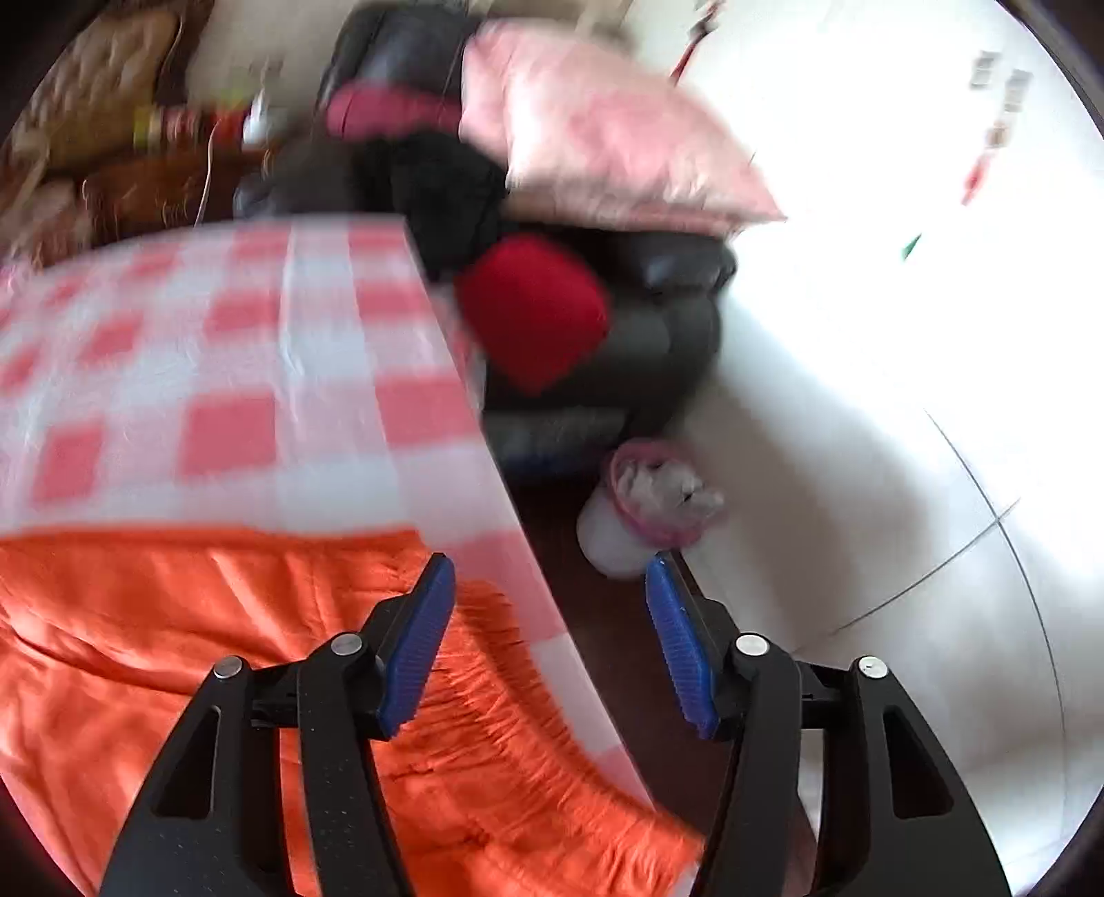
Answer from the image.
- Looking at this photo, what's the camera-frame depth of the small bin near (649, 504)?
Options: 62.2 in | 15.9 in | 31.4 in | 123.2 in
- 31.4 in
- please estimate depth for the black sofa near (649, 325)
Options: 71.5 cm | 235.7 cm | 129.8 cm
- 71.5 cm
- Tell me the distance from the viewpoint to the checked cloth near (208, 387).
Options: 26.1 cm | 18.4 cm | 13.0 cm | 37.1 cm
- 18.4 cm
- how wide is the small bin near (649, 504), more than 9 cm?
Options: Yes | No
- Yes
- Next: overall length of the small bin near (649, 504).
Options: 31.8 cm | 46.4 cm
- 31.8 cm
